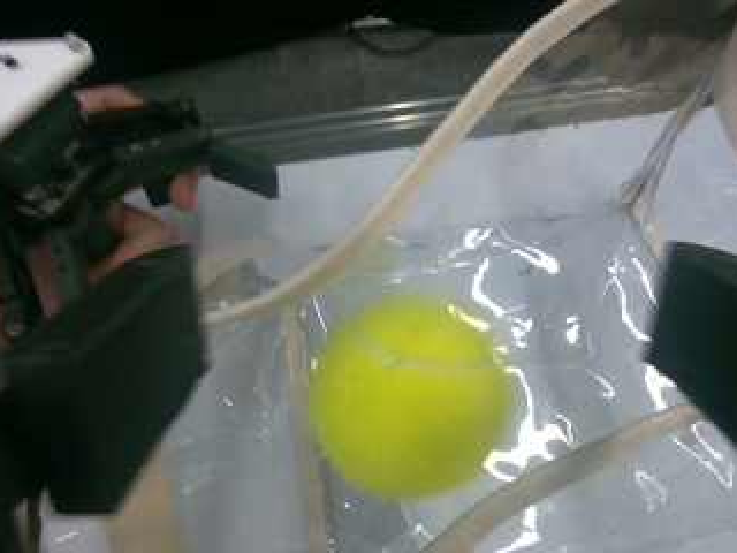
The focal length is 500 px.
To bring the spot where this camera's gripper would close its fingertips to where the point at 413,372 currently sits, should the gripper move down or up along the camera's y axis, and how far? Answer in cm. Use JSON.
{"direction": "down", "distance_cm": 5.2}

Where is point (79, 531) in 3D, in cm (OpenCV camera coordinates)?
(-16.2, 14.3, 28.6)

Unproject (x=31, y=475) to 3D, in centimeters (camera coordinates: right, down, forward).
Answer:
(-4.1, 2.4, 6.2)

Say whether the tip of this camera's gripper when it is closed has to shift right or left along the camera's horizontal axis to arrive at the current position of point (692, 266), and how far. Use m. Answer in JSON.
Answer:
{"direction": "right", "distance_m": 0.042}

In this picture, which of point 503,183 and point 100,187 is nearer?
point 100,187

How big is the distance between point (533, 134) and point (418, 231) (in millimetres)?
127

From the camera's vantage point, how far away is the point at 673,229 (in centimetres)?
32.9

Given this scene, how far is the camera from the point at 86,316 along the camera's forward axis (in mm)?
70

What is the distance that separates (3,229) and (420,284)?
22.4 centimetres

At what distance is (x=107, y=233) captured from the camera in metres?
0.26

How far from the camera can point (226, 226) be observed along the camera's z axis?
14.00 inches

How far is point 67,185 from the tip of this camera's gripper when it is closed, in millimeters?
205

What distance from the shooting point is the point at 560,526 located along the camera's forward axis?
10.46 inches

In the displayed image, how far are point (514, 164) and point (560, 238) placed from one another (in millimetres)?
70

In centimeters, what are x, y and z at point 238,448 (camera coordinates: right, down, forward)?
(-7.5, 10.0, 29.5)

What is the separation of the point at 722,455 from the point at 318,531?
0.23m

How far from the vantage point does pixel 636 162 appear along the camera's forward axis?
14.16 inches

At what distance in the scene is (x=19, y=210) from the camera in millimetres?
232

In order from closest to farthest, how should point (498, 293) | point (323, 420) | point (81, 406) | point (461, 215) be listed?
point (81, 406)
point (323, 420)
point (498, 293)
point (461, 215)

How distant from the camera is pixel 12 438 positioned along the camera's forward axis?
0.06 metres

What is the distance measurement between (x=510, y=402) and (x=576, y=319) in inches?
2.75

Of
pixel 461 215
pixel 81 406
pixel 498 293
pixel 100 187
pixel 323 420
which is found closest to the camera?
pixel 81 406

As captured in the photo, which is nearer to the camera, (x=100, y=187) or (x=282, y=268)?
(x=100, y=187)

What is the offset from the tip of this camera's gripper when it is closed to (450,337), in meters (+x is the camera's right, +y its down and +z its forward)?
(0.038, 0.032, 0.201)

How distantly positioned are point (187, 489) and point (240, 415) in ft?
0.16

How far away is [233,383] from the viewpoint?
0.31 m
